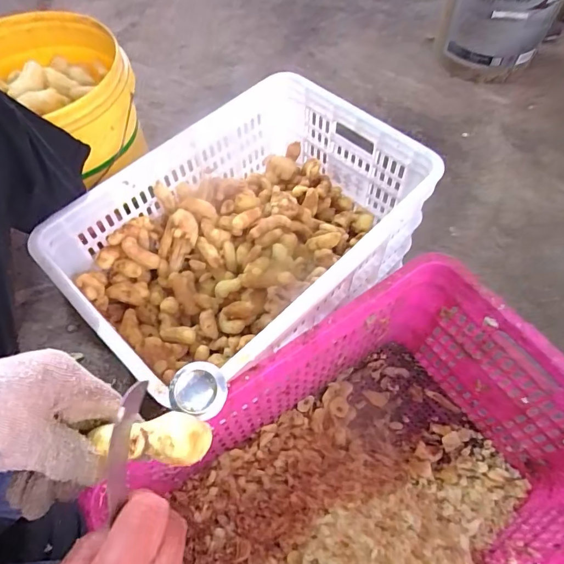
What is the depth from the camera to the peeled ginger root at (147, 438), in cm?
30.6
